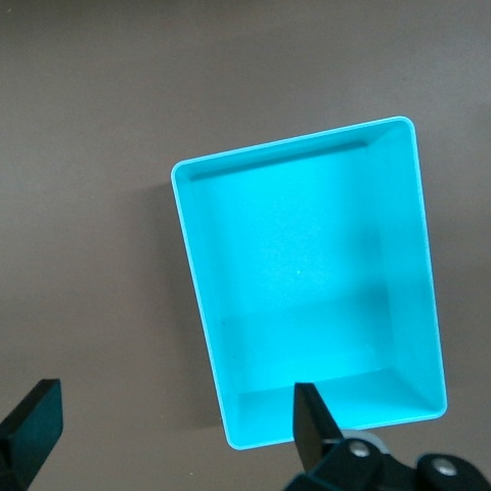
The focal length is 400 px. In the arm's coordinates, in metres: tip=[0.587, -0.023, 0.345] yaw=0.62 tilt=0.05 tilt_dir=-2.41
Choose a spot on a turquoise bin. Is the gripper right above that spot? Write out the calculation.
Turquoise bin: at (305, 232)
Where the gripper would land: (210, 260)
Offset right in the picture ≈ 0.119 m
Offset up in the picture ≈ 0.034 m
Picture right, in the arm's axes = (cos(yaw), sin(yaw)) = (cos(0.62), sin(0.62)) = (0.814, 0.581)
Picture up, in the arm's axes = (-sin(yaw), cos(yaw)) = (-0.581, 0.814)
Move = offset right × picture right + offset up × picture up = 0.119 × (0.814, 0.581) + 0.034 × (-0.581, 0.814) = (0.077, 0.097) m
Target = tip + move = (0.587, -0.023) + (0.077, 0.097) = (0.664, 0.074) m
Distance to move = √(0.077² + 0.097²) = 0.124 m
Lined up (within 0.02 m)? 0.124 ≥ 0.02, so no
